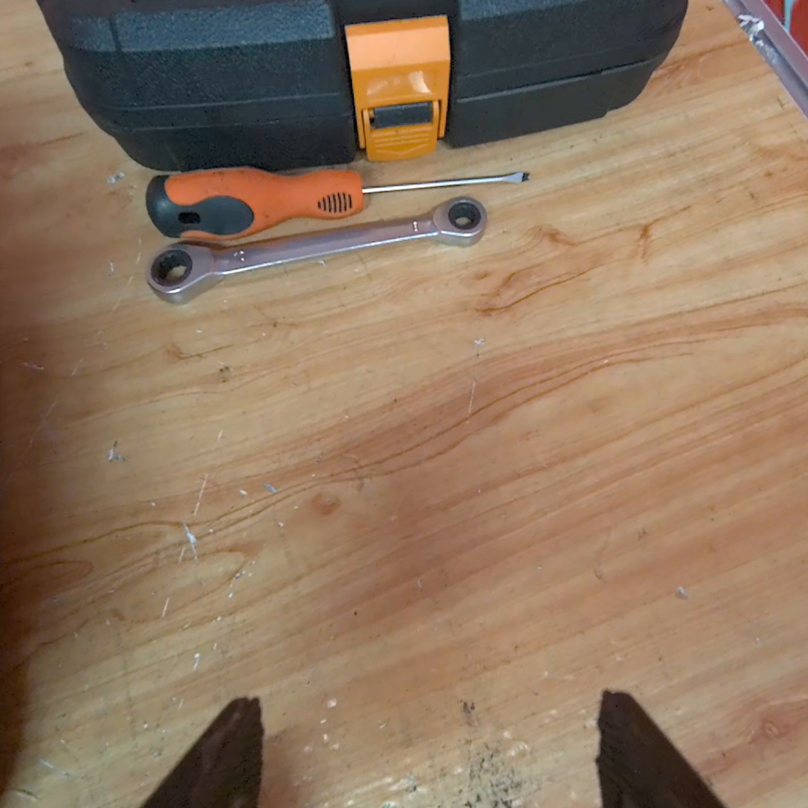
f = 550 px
[INFO] the orange latch at (x=397, y=53) along-axis offset from fingertips: 16.7 cm.
[INFO] the black case at (x=200, y=23) along-axis offset from fingertips: 15.7 cm.
[INFO] the screwdriver at (x=222, y=204) along-axis offset from fingertips: 16.3 cm.
[INFO] the wrench at (x=189, y=269) along-axis offset from fingertips: 15.9 cm.
[INFO] TCP correction for the screwdriver at (x=222, y=204): 8.4 cm left / 6.0 cm up.
